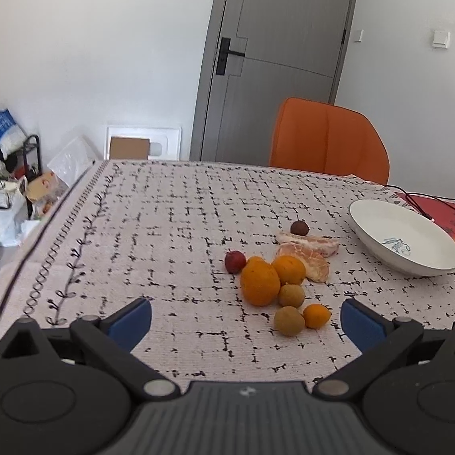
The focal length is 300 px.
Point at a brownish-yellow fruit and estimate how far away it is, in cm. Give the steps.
Pixel: (288, 322)
Edge pixels: (277, 330), (299, 313)
Span in the image = sqrt((299 - 277)**2 + (330 - 313)**2) = 28 px
Physical span ~ 2.5 cm
Distance from the camera = focal length * physical span / span in the image = 300 * 2.5 / 28 = 26.8 cm
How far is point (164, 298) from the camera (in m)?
0.273
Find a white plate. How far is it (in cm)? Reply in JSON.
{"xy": [408, 242], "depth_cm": 45.9}
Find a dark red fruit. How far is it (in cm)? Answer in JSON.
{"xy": [235, 260], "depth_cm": 32.2}
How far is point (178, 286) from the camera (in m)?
0.293
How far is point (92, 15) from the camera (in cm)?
119.8
